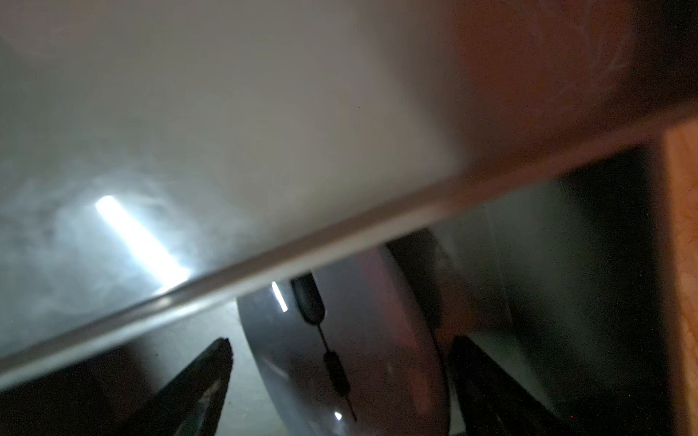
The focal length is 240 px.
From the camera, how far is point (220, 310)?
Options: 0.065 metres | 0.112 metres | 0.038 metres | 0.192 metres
0.112 metres
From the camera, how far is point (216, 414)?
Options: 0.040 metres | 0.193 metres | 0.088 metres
0.088 metres
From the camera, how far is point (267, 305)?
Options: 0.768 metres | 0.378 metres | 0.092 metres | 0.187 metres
0.092 metres
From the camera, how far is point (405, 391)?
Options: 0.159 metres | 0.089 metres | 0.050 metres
0.089 metres
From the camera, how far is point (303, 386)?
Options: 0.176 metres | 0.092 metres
0.092 metres
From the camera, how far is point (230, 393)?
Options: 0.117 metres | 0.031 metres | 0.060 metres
0.117 metres
